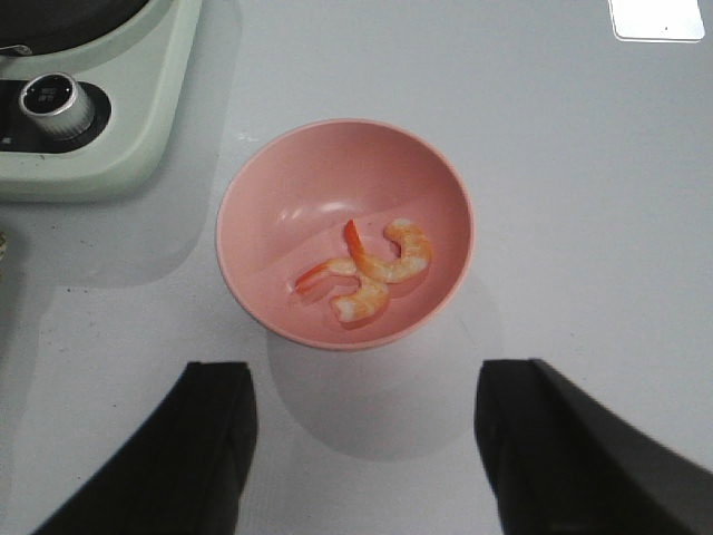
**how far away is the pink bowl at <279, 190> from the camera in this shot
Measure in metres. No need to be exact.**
Approximately 0.32m.

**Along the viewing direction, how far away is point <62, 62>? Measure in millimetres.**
Roughly 336mm from the viewpoint.

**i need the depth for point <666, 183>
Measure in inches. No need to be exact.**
14in from the camera.

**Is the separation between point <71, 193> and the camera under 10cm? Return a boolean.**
False

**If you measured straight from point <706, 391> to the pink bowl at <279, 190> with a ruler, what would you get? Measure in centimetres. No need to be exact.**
I'd say 26cm.

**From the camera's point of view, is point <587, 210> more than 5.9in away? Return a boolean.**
True

